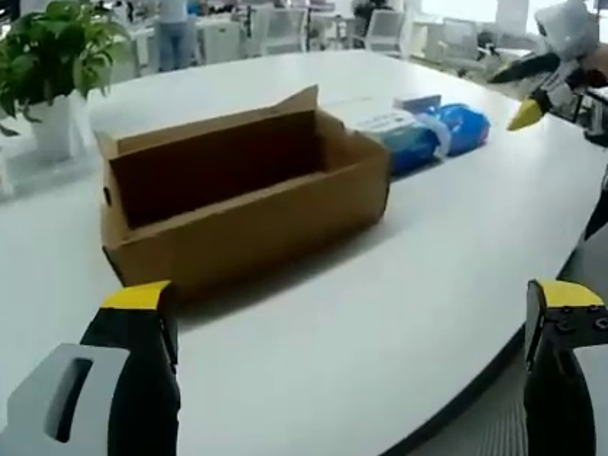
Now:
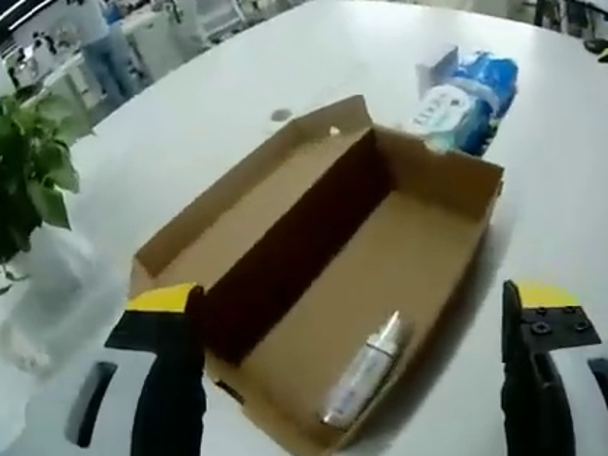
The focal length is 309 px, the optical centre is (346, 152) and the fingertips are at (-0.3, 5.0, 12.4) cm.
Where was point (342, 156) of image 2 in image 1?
[279, 117]
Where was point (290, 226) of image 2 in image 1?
[220, 143]
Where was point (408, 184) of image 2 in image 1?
[331, 166]
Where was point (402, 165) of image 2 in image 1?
[331, 148]
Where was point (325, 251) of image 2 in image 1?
[242, 184]
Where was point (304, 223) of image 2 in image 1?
[232, 149]
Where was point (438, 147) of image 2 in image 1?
[350, 127]
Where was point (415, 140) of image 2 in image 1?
[339, 122]
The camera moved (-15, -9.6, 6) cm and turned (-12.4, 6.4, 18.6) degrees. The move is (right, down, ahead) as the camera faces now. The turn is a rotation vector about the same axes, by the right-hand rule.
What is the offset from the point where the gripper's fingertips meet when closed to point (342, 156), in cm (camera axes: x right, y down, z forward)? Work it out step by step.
Match in image 1: (279, 117)
Lens distortion: small
Without the rotation = (279, 117) rotated by (12.4, -6.4, -18.6) degrees = (219, 77)
Parallax in x = 219 − 342 = -123 px
Pixels from centre = 219 − 346 = -127 px
Depth = (focal length × move right − pixels from centre × move ahead) / parallax = (309 × (-15) − (-127) × 6) / (-123) = (-4635 − (-762)) / (-123) = -3873 / (-123) = 31.5 cm
Right of the camera = (x − centre x) × depth / focal length = (342 − 346) × 31.5 / 309 = -0.4 cm
Down from the camera = (y − centre y) × depth / focal length = (156 − 152) × 31.5 / 309 = 0.4 cm
Offset = (right, down, depth) − fingertips = (-0.4, 0.4, 31.5) − (-0.3, 5.0, 12.4) = (-0.1, -4.6, 19.1) cm
Would the fingertips close on that exact spot? no
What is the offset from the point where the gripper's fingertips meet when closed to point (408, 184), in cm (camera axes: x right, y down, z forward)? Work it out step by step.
Match in image 1: (331, 166)
Lens distortion: small
Without the rotation = (331, 166) rotated by (12.4, -6.4, -18.6) degrees = (291, 109)
Parallax in x = 291 − 408 = -117 px
Pixels from centre = 291 − 346 = -55 px
Depth = (focal length × move right − pixels from centre × move ahead) / parallax = (309 × (-15) − (-55) × 6) / (-117) = (-4635 − (-330)) / (-117) = -4305 / (-117) = 36.8 cm
Right of the camera = (x − centre x) × depth / focal length = (408 − 346) × 36.8 / 309 = 7.4 cm
Down from the camera = (y − centre y) × depth / focal length = (184 − 152) × 36.8 / 309 = 3.8 cm
Offset = (right, down, depth) − fingertips = (7.4, 3.8, 36.8) − (-0.3, 5.0, 12.4) = (7.7, -1.2, 24.4) cm
Would the fingertips close on that exact spot? no
